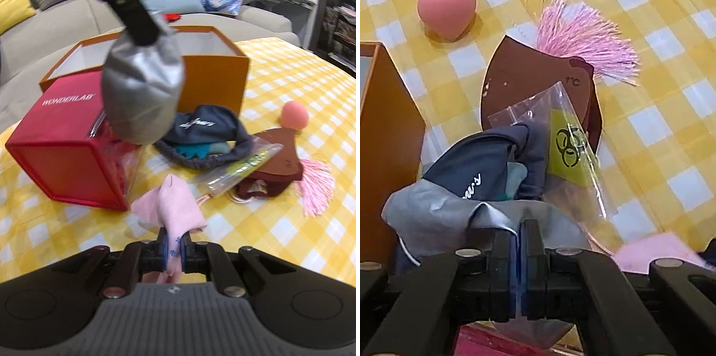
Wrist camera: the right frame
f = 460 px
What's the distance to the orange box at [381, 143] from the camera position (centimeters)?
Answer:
roughly 28.5 cm
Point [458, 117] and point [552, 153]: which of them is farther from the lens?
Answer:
point [458, 117]
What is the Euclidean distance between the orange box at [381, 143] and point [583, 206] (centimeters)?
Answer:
roughly 13.9 cm
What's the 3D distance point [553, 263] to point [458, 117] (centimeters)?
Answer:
roughly 28.0 cm
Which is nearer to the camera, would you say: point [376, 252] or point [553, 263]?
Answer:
point [553, 263]
